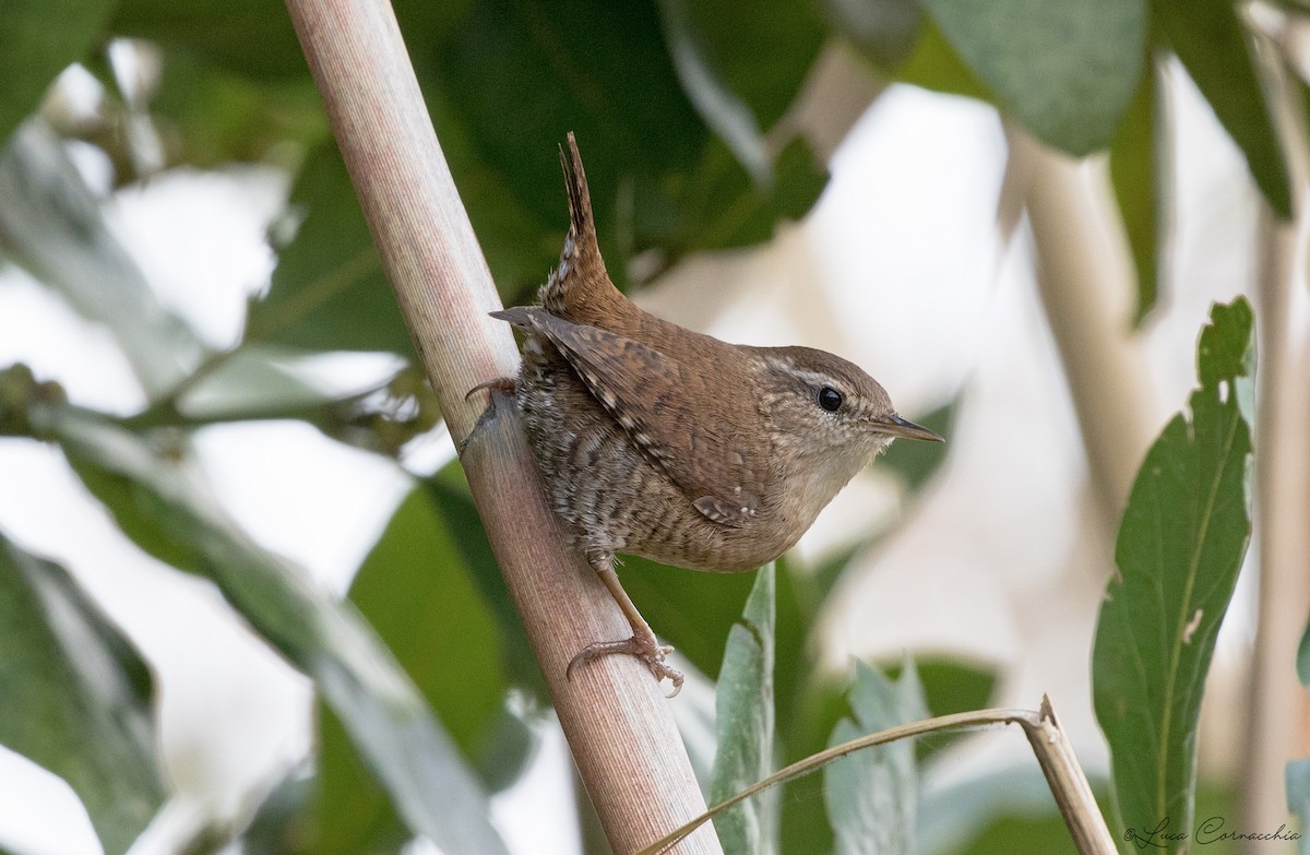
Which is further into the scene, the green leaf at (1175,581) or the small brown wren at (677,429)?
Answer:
small brown wren
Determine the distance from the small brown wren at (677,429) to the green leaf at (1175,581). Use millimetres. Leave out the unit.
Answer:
91
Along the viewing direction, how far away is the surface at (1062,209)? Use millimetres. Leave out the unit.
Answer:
412
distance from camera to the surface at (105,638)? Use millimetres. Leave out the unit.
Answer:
326
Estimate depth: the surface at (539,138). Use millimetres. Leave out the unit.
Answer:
346
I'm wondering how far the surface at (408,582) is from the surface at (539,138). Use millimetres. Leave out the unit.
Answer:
94
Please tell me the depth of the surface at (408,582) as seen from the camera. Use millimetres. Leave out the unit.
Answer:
386
